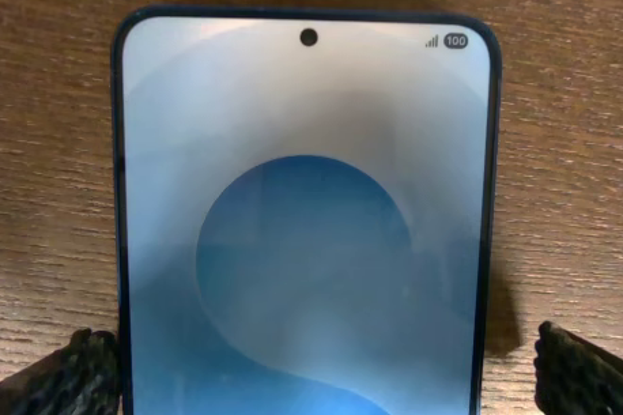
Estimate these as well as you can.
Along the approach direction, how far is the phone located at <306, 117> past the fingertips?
1.9 cm
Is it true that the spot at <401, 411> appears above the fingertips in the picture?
no
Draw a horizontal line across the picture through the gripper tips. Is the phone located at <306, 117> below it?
no
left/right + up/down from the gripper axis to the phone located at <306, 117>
0.4 cm left / 4.7 cm up
